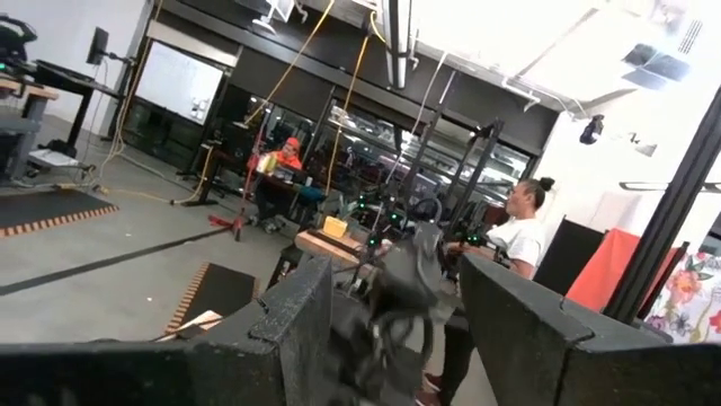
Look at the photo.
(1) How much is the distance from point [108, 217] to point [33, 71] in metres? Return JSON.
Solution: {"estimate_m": 1.39}
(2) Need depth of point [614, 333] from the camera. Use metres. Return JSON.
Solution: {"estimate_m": 0.06}
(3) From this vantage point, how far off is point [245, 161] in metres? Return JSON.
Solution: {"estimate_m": 4.33}
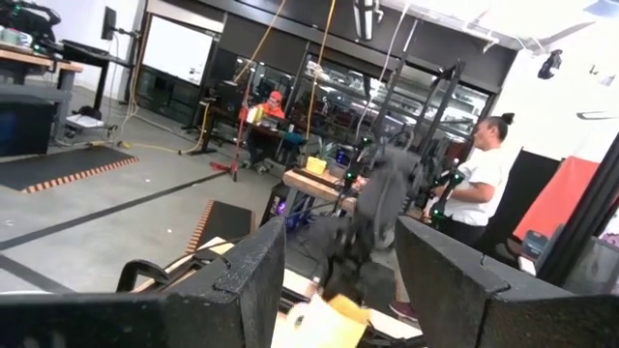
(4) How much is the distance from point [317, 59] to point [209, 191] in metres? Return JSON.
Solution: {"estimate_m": 2.76}
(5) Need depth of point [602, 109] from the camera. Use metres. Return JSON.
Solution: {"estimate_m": 3.97}
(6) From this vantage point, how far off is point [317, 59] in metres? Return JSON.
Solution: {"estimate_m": 4.90}
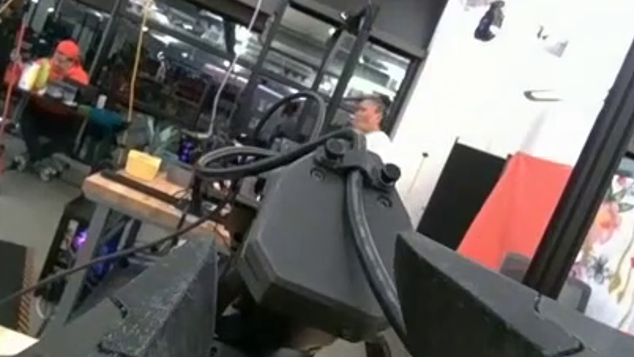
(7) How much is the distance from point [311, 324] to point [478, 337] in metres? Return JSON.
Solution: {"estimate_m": 0.12}
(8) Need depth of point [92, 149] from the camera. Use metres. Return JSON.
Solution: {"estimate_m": 4.51}
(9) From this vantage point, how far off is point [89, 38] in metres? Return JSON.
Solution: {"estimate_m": 4.47}
